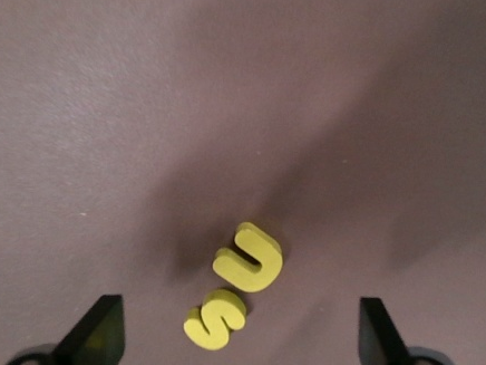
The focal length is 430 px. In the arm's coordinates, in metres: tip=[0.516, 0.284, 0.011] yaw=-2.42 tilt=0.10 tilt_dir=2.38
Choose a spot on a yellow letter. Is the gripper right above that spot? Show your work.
Yellow letter: at (246, 276)
Spot straight below the gripper: (246, 292)
Offset right in the image ≈ 0.000 m
Offset up in the image ≈ 0.008 m
Image right, in the arm's axes = (cos(yaw), sin(yaw)) = (cos(-2.42), sin(-2.42)) = (-0.751, -0.661)
Image up, in the arm's axes = (-sin(yaw), cos(yaw)) = (0.661, -0.751)
Move = offset right * image right + offset up * image up = 0.000 * (-0.751, -0.661) + 0.008 * (0.661, -0.751) = (0.005, -0.006) m
Goal = tip + move = (0.516, 0.284) + (0.005, -0.006) = (0.521, 0.278) m
Distance to move = sqrt(0.005^2 + (-0.006)^2) = 0.008 m
Lined up (within 0.02 m)? 0.008 < 0.02, so yes
